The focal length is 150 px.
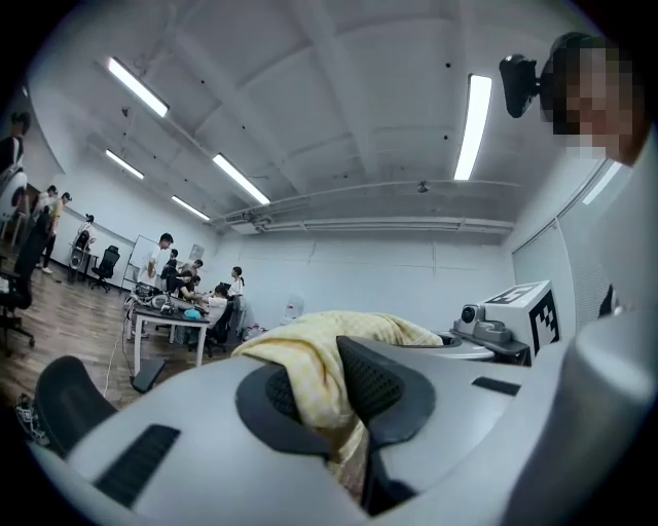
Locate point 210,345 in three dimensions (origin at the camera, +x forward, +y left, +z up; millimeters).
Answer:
(2073, 2005, -1431)

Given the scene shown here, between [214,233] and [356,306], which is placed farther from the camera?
[214,233]

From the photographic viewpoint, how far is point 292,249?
360.9cm

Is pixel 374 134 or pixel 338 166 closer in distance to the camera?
pixel 374 134

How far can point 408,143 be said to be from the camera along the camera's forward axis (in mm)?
1919

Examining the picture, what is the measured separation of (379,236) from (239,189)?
10.880ft

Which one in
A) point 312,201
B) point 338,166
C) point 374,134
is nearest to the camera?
point 374,134

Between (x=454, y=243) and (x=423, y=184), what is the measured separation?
54.56 inches

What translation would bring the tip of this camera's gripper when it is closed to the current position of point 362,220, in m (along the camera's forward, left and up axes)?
(2.400, -0.566, 0.752)

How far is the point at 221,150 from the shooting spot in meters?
2.297

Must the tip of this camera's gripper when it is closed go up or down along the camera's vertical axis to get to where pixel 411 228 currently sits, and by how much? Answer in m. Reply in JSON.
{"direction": "up", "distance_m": 0.610}

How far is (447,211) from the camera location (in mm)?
2284

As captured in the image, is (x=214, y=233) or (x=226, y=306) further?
(x=214, y=233)

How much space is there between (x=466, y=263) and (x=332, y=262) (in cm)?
246.0

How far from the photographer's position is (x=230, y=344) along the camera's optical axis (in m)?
2.513

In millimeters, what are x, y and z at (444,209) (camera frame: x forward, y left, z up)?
(2318, -2090, 952)

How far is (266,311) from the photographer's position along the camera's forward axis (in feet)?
10.697

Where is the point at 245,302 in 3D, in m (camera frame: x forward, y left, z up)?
(3.595, 2.101, -1.033)

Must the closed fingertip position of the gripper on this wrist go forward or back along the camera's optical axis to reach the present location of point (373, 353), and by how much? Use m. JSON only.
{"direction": "back", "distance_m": 0.033}

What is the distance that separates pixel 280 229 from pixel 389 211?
7.844ft

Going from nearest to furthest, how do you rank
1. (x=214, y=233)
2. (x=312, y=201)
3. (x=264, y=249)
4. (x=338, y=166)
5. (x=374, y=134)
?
(x=374, y=134) < (x=338, y=166) < (x=312, y=201) < (x=264, y=249) < (x=214, y=233)

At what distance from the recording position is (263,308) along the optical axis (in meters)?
3.315

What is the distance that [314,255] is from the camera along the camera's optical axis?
332.5cm

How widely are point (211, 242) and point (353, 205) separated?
5.029 meters

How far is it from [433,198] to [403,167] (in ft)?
2.635

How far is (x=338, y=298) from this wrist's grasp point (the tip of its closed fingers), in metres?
2.752

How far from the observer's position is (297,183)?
3.018 meters
